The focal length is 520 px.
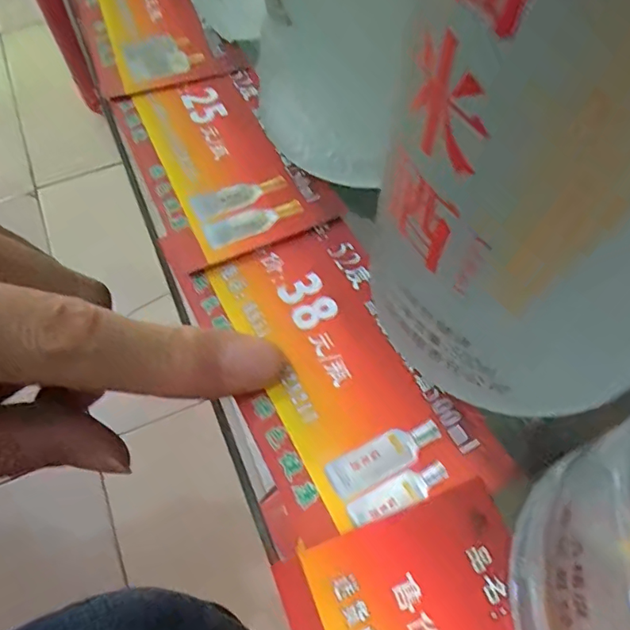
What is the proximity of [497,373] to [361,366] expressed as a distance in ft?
0.12

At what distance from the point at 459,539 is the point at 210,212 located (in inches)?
4.19

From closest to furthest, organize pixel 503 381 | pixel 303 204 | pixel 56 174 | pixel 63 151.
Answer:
pixel 503 381 → pixel 303 204 → pixel 63 151 → pixel 56 174

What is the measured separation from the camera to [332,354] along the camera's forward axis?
5.19 inches

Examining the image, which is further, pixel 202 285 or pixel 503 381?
pixel 202 285

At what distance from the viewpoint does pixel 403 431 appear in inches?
4.82

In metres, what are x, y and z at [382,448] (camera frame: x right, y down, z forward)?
(0.016, 0.031, 0.120)

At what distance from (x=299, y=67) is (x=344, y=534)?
137mm

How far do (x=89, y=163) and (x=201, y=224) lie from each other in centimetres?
9.3

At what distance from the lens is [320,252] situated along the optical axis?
146 mm

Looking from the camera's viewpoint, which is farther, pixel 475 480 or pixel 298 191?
pixel 298 191

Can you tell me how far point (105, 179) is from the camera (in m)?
0.24

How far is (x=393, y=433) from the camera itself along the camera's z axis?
0.399 ft

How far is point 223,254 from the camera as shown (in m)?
0.14

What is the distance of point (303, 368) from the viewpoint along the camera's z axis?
0.13 meters

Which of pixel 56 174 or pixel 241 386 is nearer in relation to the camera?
pixel 241 386

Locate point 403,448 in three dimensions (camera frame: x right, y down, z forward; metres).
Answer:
(0.020, 0.031, 0.120)

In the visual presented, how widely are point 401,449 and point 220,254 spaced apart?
71 mm

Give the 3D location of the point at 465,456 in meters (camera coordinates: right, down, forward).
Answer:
(0.035, 0.033, 0.120)

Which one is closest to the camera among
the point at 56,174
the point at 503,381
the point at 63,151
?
the point at 503,381

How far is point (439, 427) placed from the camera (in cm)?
12.3

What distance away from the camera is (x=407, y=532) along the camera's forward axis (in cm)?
11.1
